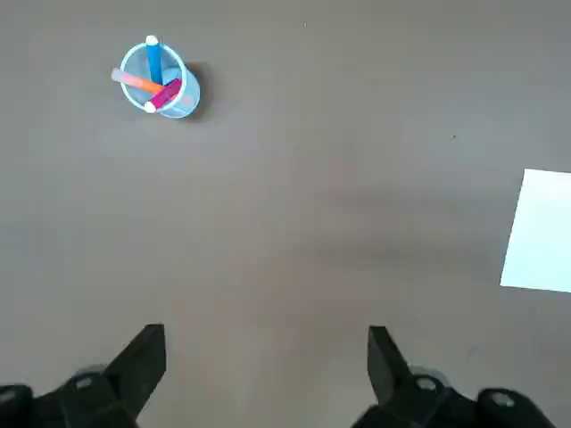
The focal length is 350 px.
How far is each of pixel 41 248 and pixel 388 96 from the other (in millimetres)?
656

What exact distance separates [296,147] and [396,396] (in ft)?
1.689

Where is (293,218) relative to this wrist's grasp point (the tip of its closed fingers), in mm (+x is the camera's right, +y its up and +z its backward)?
(20, 52, -445)

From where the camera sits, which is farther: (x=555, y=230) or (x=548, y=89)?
(x=555, y=230)

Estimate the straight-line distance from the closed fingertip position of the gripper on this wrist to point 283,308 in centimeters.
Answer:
48.9

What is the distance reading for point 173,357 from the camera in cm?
65.1

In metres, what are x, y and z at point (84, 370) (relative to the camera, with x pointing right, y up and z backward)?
(-0.388, -0.290, -0.656)

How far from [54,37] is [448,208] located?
70.6 cm

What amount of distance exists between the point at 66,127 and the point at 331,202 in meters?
0.463

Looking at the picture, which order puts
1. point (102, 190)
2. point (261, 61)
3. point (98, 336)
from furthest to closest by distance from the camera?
1. point (98, 336)
2. point (102, 190)
3. point (261, 61)

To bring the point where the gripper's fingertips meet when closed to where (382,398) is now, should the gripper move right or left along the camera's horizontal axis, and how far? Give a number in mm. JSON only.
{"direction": "right", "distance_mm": 41}

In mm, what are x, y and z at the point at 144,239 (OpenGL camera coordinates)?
(-250, -36, -609)

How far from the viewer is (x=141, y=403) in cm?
11.7

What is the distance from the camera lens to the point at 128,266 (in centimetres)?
61.8

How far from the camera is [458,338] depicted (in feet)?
2.104

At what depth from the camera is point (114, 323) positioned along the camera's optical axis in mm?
638

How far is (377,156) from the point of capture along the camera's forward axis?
58.1cm

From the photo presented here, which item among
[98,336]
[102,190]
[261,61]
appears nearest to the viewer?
[261,61]

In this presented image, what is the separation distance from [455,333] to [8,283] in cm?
82.6

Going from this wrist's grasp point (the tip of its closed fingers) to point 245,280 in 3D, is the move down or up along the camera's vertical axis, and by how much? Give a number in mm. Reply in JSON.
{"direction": "down", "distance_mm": 60}

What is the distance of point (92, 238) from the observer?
609 millimetres

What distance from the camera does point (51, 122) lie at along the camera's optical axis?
572 millimetres

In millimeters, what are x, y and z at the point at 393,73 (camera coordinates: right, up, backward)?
(173, 235, -557)

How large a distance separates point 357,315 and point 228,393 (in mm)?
292

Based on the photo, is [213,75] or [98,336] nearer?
[213,75]

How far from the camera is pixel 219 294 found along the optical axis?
0.628 meters
